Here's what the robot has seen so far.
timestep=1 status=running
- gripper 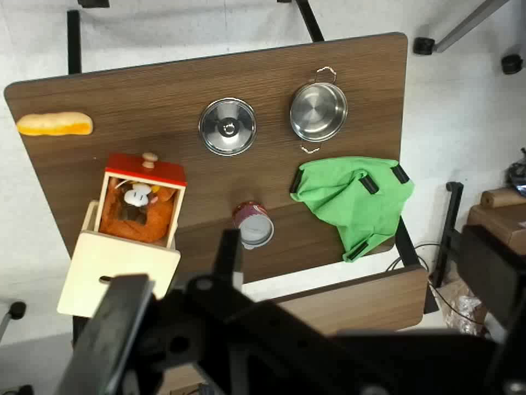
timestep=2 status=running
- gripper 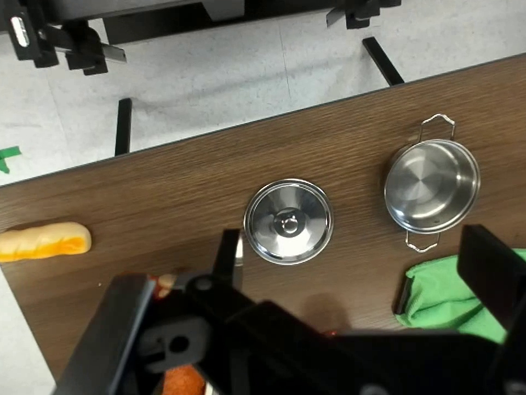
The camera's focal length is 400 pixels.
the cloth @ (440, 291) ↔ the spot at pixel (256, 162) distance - 267 mm
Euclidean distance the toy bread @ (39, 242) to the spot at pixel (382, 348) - 425 mm
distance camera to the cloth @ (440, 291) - 467 mm
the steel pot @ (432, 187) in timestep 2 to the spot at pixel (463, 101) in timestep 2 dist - 96 mm
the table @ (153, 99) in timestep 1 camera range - 637 mm
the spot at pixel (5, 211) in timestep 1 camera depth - 1406 mm
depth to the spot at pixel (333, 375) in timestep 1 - 72 mm
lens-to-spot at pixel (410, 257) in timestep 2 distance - 461 mm
